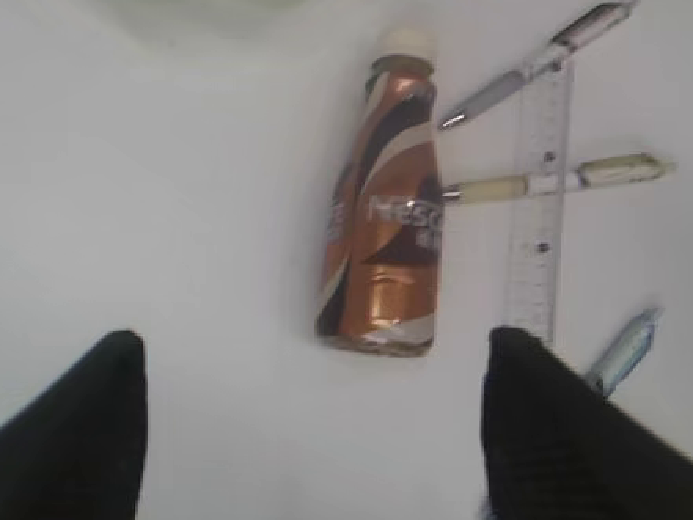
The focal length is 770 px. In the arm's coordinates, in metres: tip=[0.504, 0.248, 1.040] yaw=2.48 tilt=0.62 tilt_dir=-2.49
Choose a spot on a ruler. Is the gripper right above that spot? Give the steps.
Ruler: pixel (544, 109)
Going straight down, the gripper lands at: (210, 367)
Gap right in the image ~ 0.183 m
Gap up in the image ~ 0.145 m
Image right, in the arm's axes = (cos(yaw), sin(yaw)) = (cos(2.48), sin(2.48)) = (-0.789, 0.614)
Image up, in the arm's axes = (-sin(yaw), cos(yaw)) = (-0.614, -0.789)
Move = gap right * image right + gap up * image up = 0.183 * (-0.789, 0.614) + 0.145 * (-0.614, -0.789) = (-0.233, -0.002) m
Target = tip + move = (0.504, 0.248) + (-0.233, -0.002) = (0.271, 0.246) m
Length of the move = sqrt((-0.233)**2 + (-0.002)**2) = 0.233 m
Lined up (within 0.02 m)? 0.233 >= 0.02, so no
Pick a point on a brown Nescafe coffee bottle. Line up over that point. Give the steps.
Brown Nescafe coffee bottle: pixel (384, 234)
Going straight down, the gripper lands at: (210, 367)
Gap right in the image ~ 0.075 m
Gap up in the image ~ 0.061 m
Image right, in the arm's axes = (cos(yaw), sin(yaw)) = (cos(2.48), sin(2.48)) = (-0.789, 0.614)
Image up, in the arm's axes = (-sin(yaw), cos(yaw)) = (-0.614, -0.789)
Move = gap right * image right + gap up * image up = 0.075 * (-0.789, 0.614) + 0.061 * (-0.614, -0.789) = (-0.097, -0.002) m
Target = tip + move = (0.504, 0.248) + (-0.097, -0.002) = (0.407, 0.246) m
Length of the move = sqrt((-0.097)**2 + (-0.002)**2) = 0.097 m
Lined up before the move (within 0.02 m)? 0.097 >= 0.02, so no
